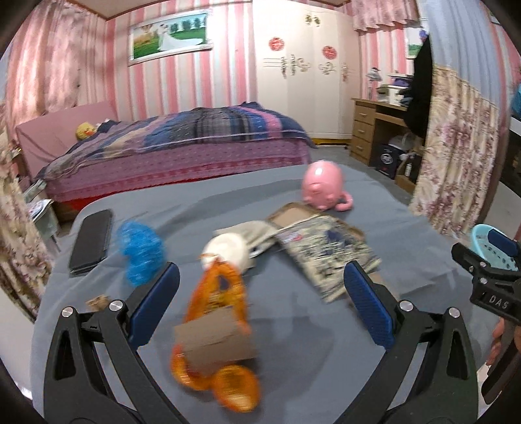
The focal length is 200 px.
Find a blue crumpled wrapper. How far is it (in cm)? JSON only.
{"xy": [139, 251], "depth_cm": 20.8}
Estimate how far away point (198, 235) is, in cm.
29.9
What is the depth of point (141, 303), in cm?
6.8
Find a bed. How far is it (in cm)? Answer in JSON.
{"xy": [182, 147], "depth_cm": 106.7}
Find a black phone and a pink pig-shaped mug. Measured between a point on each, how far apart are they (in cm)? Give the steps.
Black phone: at (91, 241), depth ≈ 25.3 cm
Pink pig-shaped mug: at (324, 189), depth ≈ 32.2 cm
Difference in the image plane ≈ 41.0 cm
Depth difference = 32.2 - 25.3 = 6.9 cm
Straight-line distance = √(difference in the image plane² + depth difference²) = √(41.0² + 6.9²) = 41.6 cm
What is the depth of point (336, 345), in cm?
15.1
